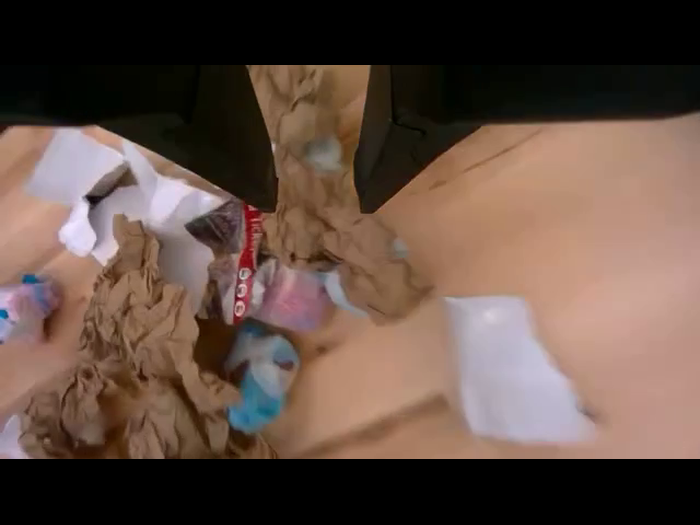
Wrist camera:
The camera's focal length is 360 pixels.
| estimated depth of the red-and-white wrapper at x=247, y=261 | 17 centimeters |
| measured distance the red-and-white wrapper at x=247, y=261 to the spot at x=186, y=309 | 5 centimeters |
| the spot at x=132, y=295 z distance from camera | 20 centimeters |
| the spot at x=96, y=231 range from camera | 26 centimeters |
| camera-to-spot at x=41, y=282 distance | 30 centimeters |
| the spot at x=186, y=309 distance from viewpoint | 19 centimeters |
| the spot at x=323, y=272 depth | 16 centimeters |
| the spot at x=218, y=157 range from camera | 7 centimeters |
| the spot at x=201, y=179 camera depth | 20 centimeters |
